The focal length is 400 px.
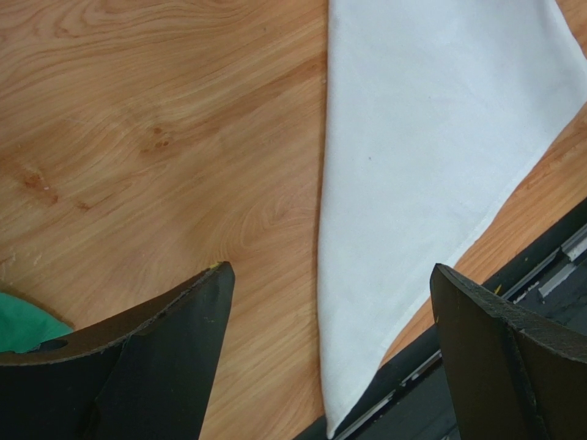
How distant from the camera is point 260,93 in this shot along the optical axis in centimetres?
33.8

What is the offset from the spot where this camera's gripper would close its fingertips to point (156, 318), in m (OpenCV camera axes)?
(-0.046, 0.002, -0.054)

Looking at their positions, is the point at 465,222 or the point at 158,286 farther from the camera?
the point at 465,222

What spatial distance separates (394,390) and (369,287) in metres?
0.12

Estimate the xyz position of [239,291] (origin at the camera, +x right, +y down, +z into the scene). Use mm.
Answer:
(-43, 60, 337)

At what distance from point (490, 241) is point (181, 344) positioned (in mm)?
371

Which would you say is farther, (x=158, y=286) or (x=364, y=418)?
(x=364, y=418)

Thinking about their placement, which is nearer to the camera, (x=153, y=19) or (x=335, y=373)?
(x=153, y=19)

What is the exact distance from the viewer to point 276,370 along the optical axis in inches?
13.56

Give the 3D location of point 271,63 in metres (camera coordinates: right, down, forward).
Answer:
(-0.018, -0.132, 0.340)

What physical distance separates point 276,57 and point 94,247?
0.687 feet

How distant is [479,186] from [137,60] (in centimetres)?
32.8

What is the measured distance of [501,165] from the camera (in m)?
0.39

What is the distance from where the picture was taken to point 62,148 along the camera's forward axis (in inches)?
12.10

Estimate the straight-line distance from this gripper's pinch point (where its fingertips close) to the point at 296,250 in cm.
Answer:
19.9

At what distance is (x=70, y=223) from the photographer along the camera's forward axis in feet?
1.01

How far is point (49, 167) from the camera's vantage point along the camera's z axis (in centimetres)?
30.6

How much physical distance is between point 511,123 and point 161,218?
1.157 ft

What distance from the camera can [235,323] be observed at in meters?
0.34

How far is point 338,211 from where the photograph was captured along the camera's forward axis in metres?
0.35

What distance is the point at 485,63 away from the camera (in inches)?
15.19

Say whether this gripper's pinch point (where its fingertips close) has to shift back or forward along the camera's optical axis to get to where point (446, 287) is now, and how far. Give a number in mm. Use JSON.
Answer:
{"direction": "back", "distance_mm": 25}

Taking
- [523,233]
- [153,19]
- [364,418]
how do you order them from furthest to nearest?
1. [523,233]
2. [364,418]
3. [153,19]

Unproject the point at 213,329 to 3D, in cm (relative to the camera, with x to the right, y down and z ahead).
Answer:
(-2.5, 3.5, 12.9)

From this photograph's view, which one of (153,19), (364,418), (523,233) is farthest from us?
(523,233)

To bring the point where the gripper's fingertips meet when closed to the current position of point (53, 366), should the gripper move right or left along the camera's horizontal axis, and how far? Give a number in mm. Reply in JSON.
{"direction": "left", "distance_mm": 48}

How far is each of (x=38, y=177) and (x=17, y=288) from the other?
0.266ft
